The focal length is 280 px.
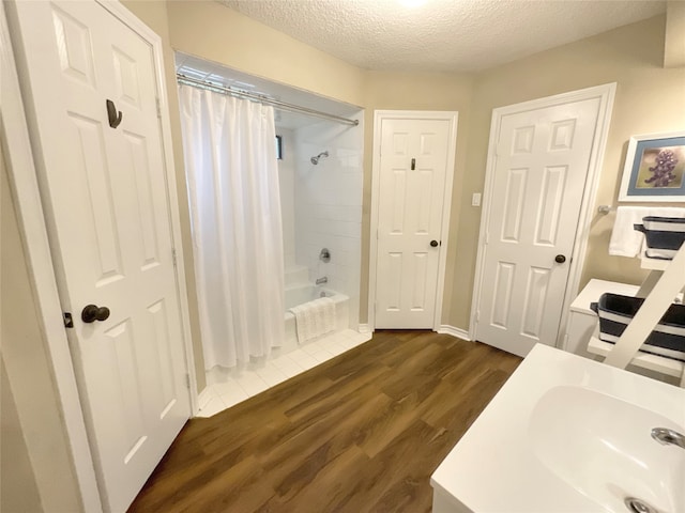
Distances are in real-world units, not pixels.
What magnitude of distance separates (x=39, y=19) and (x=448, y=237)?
2.69 meters

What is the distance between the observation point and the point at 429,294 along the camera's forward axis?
2736 mm

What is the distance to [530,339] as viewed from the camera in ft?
7.48

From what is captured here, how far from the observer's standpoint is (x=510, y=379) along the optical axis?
95cm

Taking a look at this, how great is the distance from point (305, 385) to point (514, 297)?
1.85 meters

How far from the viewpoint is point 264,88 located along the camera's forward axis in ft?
6.51

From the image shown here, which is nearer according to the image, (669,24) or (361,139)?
(669,24)

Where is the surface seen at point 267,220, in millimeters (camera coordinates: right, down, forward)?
(-562, -267, 2053)

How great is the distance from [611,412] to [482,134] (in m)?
2.16

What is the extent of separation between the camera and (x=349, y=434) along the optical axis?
5.24 feet

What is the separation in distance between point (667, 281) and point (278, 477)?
1777 mm

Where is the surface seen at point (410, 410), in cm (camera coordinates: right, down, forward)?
(44, 99, 177)

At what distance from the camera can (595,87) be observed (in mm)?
1813

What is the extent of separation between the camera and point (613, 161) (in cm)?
181

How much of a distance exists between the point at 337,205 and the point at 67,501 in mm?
2451

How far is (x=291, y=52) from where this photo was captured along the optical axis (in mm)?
1877

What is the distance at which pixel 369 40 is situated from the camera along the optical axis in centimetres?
188

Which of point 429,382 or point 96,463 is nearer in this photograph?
point 96,463

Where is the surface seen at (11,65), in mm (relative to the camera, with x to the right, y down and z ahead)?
(-913, -527, 759)

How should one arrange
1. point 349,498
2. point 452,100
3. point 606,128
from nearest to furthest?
point 349,498 < point 606,128 < point 452,100

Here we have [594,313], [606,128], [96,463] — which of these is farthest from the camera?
[606,128]

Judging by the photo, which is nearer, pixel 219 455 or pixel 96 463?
pixel 96 463

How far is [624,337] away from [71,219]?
81.4 inches
